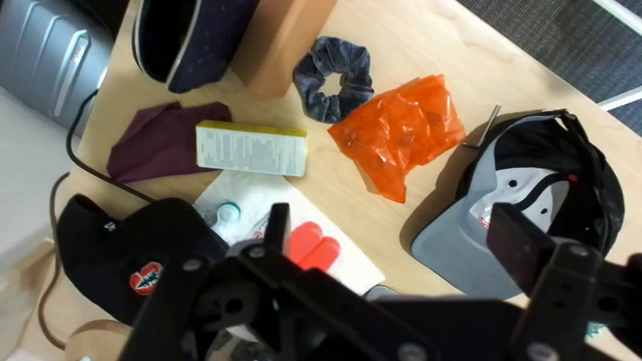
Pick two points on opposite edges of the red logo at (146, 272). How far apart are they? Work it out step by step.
Physical size ≈ 5.0 cm
Opposite edges: (136, 292), (153, 261)
Size in the image = √((153 − 136)² + (292 − 261)²) = 35 px
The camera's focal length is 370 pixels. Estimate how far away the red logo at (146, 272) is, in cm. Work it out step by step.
Distance from the camera = focal length × physical size / size in the image = 370 × 5.0 / 35 = 52.9 cm
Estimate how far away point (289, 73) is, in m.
0.42
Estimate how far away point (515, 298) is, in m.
0.54
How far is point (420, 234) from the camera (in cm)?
46.9
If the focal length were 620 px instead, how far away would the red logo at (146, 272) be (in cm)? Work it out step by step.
Distance from the camera = focal length × physical size / size in the image = 620 × 5.0 / 35 = 88.6 cm
